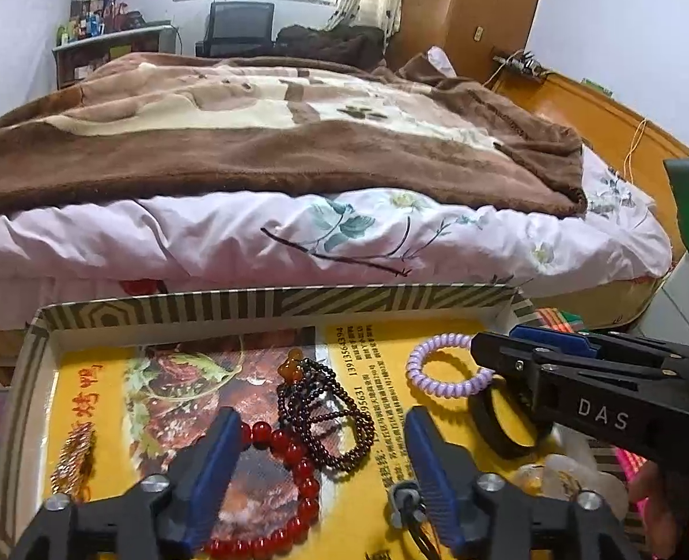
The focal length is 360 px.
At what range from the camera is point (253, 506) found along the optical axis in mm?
132

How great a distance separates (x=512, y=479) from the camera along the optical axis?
6.24 inches

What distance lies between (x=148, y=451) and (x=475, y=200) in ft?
1.998

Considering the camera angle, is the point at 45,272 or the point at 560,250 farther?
the point at 560,250

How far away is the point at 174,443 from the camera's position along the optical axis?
14.6cm

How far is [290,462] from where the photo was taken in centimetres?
15.2

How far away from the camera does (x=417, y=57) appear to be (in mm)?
1558

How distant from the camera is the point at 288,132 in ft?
2.032

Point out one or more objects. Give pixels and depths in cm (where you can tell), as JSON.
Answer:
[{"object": "shallow box", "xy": [271, 302], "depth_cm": 20.1}, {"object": "red bead bracelet", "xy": [302, 482]}, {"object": "dark bead necklace", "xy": [329, 412]}]

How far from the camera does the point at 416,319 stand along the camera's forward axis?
0.239 m

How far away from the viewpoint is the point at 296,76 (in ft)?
4.305

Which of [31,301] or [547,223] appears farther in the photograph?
[547,223]

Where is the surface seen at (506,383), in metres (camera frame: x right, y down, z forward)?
(0.112, 0.068, 0.218)

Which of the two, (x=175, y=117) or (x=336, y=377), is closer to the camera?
(x=336, y=377)

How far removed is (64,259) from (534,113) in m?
1.988

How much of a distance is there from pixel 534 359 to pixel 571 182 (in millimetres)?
957

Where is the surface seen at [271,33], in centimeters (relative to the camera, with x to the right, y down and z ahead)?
(-45.9, -168.7, 193.7)

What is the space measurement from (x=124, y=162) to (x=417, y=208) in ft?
1.438
